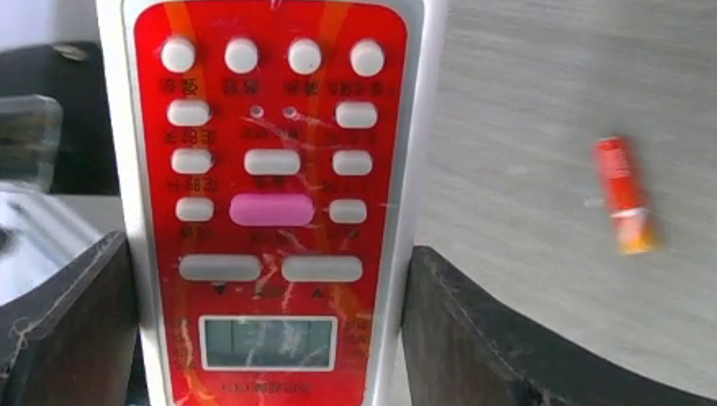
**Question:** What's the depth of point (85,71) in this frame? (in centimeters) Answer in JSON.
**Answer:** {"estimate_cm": 50.6}

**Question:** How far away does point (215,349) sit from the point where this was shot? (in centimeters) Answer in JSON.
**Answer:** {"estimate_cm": 14.2}

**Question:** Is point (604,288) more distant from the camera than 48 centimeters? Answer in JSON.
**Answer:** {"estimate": false}

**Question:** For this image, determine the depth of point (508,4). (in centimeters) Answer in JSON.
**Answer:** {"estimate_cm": 29.6}

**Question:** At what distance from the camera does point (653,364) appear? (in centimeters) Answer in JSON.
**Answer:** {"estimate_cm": 27.7}

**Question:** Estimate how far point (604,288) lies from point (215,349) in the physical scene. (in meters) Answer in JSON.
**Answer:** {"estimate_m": 0.189}

